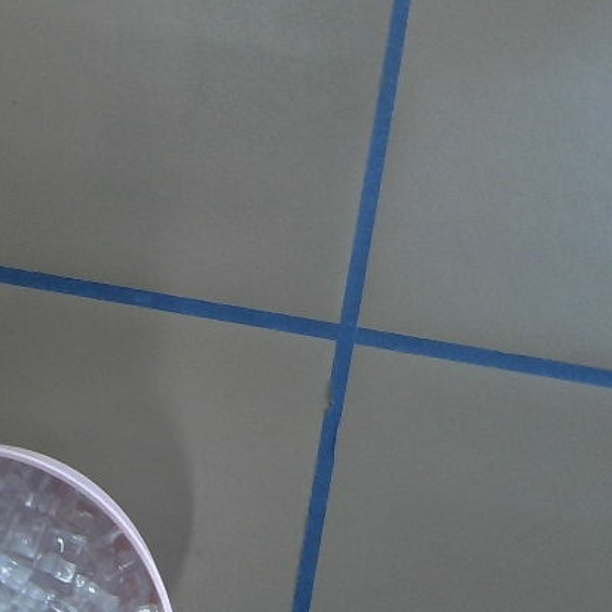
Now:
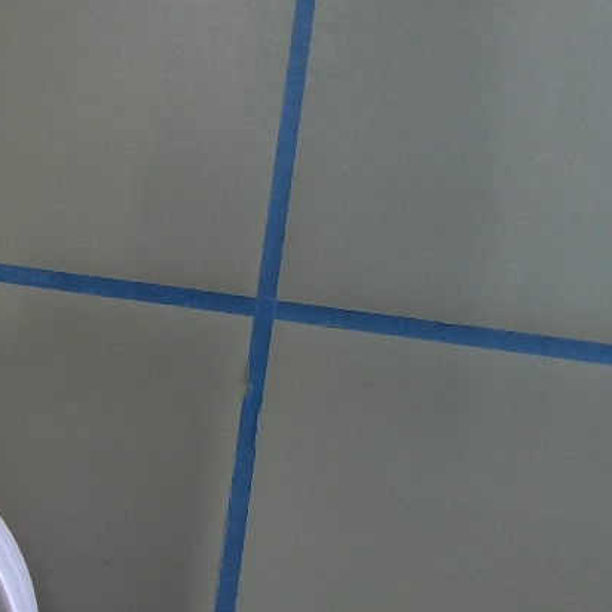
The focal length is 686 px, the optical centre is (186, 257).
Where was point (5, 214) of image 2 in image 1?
[111, 238]
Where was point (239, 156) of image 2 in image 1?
[328, 196]
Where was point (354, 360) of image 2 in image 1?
[422, 381]
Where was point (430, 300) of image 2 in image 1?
[489, 332]
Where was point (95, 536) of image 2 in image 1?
[190, 531]
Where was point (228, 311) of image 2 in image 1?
[313, 334]
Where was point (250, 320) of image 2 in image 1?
[333, 343]
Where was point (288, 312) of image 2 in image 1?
[367, 338]
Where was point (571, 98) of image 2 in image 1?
out of view
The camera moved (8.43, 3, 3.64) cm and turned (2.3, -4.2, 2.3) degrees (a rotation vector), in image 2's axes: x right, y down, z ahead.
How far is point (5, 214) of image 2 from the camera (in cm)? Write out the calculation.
Same point in image 1: (111, 238)
Lens distortion: small
With the camera's turn undone = (111, 238) rotated by (-2.3, 4.2, -2.3) degrees = (161, 268)
Shift in x = 161 - 5 = 156 px
Pixels from centre = 161 - 186 = -25 px
Depth = (focal length * move right - pixels from centre * move ahead) / shift = (686 * 8.43 - (-25) * 3.64) / 156 = (5782.98 - (-91)) / 156 = 5873.98 / 156 = 37.7 cm
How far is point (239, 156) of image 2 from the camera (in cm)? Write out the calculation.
Same point in image 1: (328, 196)
Lens distortion: small
With the camera's turn undone = (328, 196) rotated by (-2.3, 4.2, -2.3) degrees = (379, 216)
Shift in x = 379 - 239 = 140 px
Pixels from centre = 379 - 186 = 193 px
Depth = (focal length * move right - pixels from centre * move ahead) / shift = (686 * 8.43 - 193 * 3.64) / 140 = (5782.98 - 702.52) / 140 = 5080.46 / 140 = 36.3 cm
